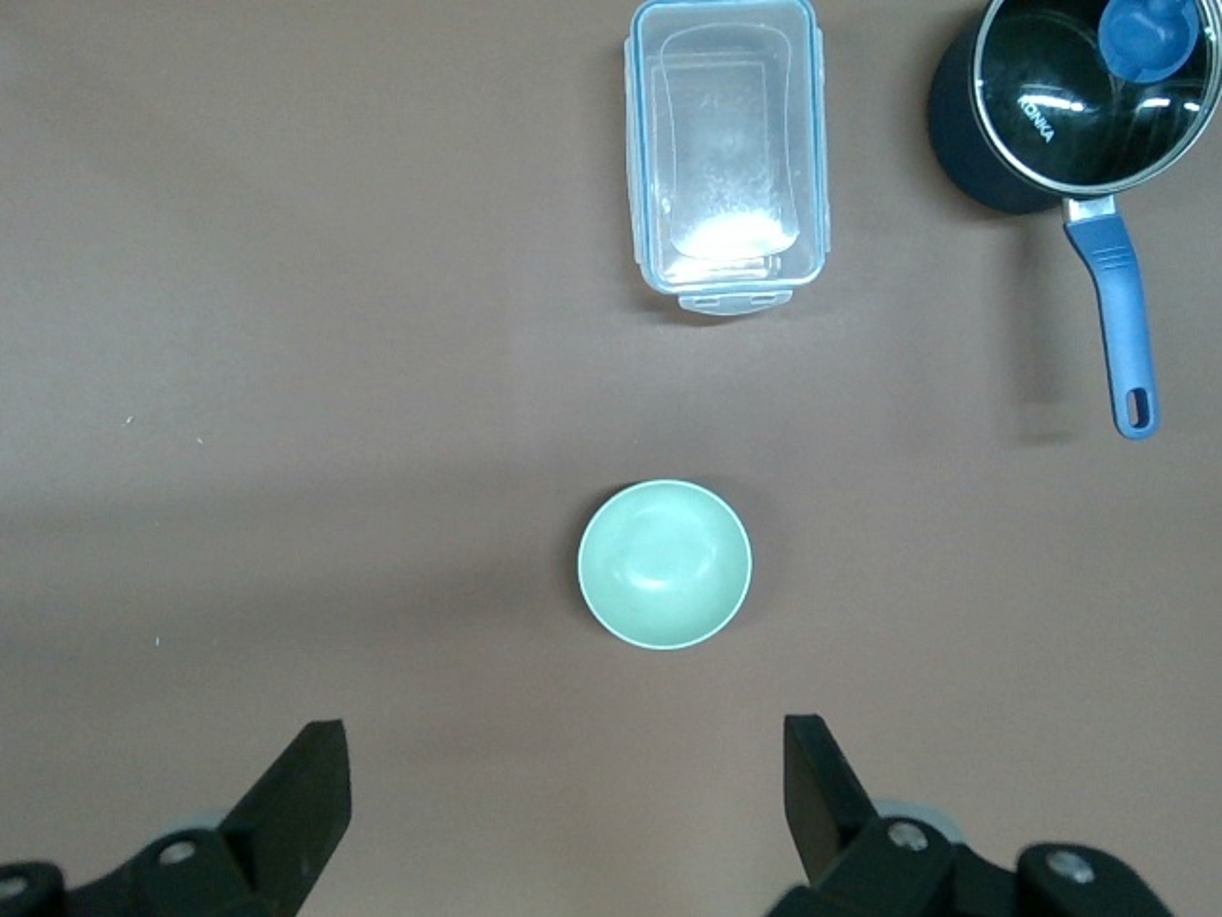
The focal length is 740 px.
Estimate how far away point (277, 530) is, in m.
0.61
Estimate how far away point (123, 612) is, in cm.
61.9
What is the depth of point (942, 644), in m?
0.62
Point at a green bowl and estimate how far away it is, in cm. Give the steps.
Pixel: (663, 554)
Endpoints: (579, 564), (751, 564)
Apparent size = 751 - 579 = 172 px
Real size ≈ 13.9 cm
Depth = focal length · real size / apparent size = 740 · 13.9 / 172 = 59.8 cm
